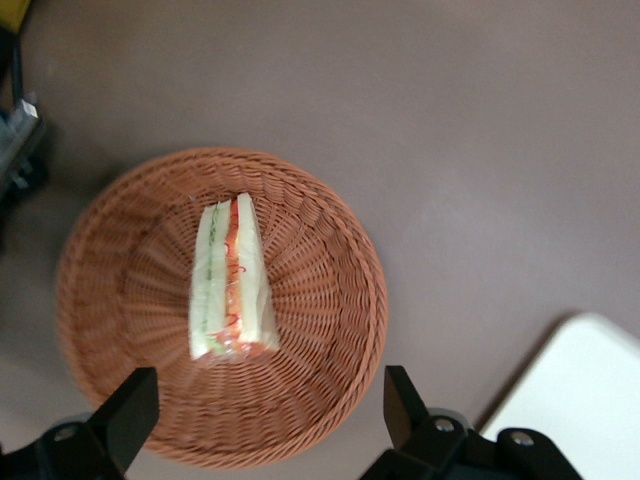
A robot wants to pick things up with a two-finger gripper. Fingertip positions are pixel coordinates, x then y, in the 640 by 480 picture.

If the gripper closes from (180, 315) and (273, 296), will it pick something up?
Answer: Yes

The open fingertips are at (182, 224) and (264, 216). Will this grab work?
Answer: No

